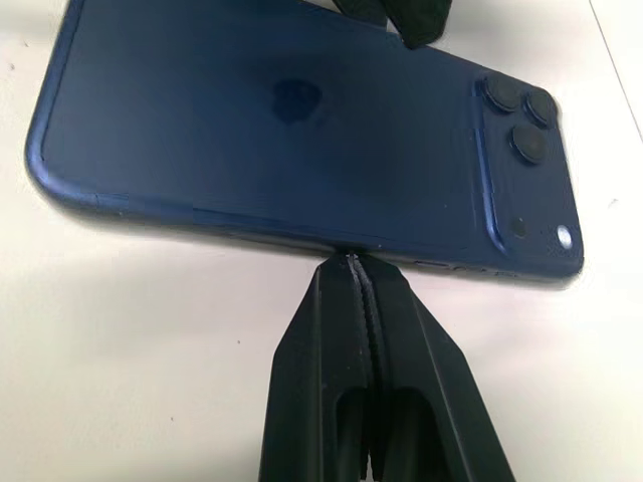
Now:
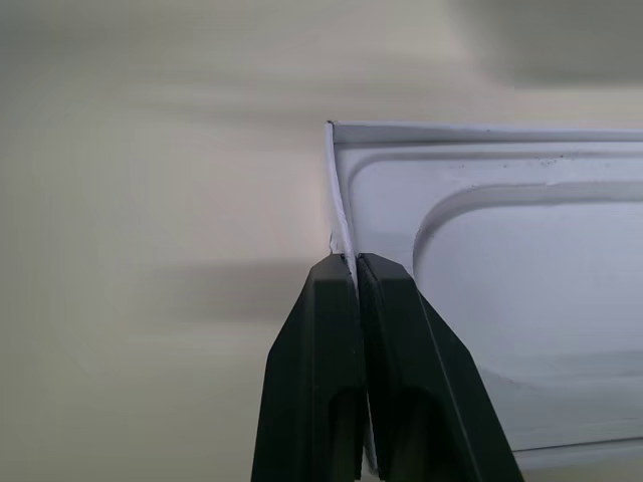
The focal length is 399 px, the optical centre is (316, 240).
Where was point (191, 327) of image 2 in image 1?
out of view
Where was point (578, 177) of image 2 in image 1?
out of view
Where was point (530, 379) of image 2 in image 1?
out of view
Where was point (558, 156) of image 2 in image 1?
out of view
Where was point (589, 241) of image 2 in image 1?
out of view
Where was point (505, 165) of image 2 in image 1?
out of view
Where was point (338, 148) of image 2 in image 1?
out of view
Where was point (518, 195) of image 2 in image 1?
out of view
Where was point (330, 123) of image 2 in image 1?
out of view
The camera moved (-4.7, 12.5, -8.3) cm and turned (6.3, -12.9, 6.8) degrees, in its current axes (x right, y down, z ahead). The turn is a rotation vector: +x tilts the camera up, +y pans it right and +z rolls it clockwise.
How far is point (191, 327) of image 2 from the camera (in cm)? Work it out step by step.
Match in image 1: out of view, so can't triangulate
Estimated depth ~ 10.7 cm
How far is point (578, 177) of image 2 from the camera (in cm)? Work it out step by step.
Match in image 1: out of view, so can't triangulate
Estimated depth ~ 12.1 cm
